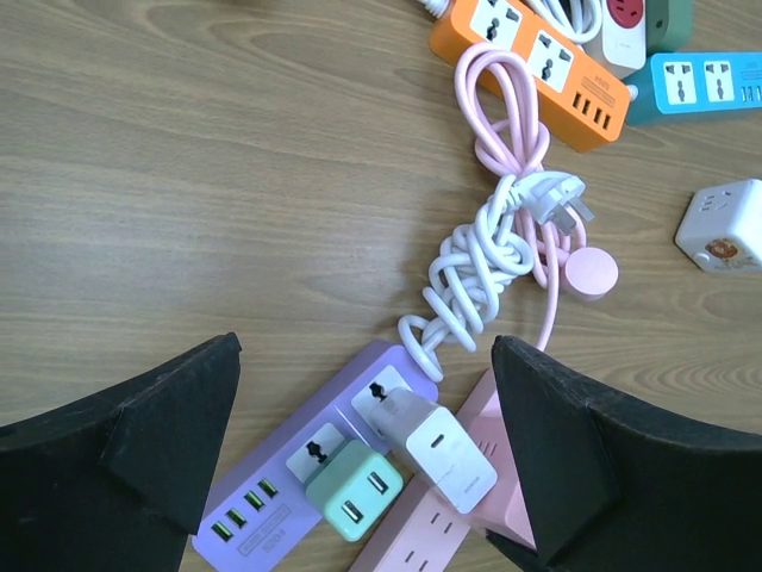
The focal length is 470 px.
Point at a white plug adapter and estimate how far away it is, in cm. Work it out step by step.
Location: (720, 229)
Endpoints: (718, 186), (718, 272)
Apparent size = 272 − 186 = 86 px
Physical size ≈ 7.5 cm
Depth = focal length × physical size / apparent size = 470 × 7.5 / 86 = 41.0 cm
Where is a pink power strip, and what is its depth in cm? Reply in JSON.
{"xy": [422, 533], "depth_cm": 29.1}
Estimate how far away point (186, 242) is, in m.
0.269
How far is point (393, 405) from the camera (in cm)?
26.3
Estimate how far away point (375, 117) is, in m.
0.313
